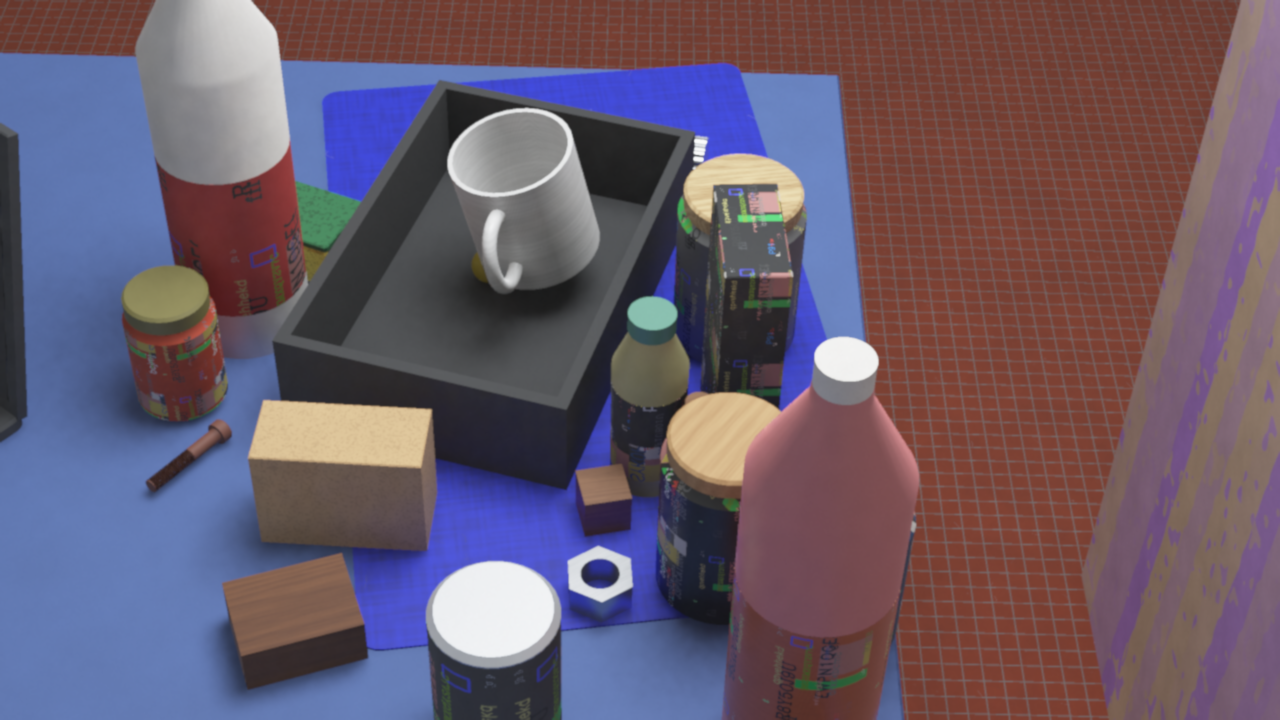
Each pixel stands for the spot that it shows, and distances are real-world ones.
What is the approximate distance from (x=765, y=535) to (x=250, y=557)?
406 millimetres

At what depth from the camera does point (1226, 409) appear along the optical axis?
1601mm

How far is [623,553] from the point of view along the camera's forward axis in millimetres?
1253

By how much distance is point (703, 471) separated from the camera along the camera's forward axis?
44.41 inches

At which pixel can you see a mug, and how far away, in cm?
[531, 218], 133.2 cm

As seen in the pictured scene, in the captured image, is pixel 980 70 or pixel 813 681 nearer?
pixel 813 681

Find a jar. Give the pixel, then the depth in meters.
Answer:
(174,343), 1.274 meters

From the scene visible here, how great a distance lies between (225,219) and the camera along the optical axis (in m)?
1.29

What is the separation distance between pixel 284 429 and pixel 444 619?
0.20 m

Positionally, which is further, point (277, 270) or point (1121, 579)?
point (1121, 579)

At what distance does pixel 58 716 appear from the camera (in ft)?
3.79

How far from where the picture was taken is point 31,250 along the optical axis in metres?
1.45

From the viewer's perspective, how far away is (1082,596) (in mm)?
2067

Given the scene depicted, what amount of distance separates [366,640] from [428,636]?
0.369 feet

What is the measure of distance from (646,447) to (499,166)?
263 mm

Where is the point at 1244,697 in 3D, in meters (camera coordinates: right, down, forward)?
(0.469, 0.262, 1.536)

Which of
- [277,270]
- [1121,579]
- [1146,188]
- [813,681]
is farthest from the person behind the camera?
[1146,188]

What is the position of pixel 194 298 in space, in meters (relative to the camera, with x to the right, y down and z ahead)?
(-0.287, -0.040, 1.276)

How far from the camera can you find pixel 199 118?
4.034ft
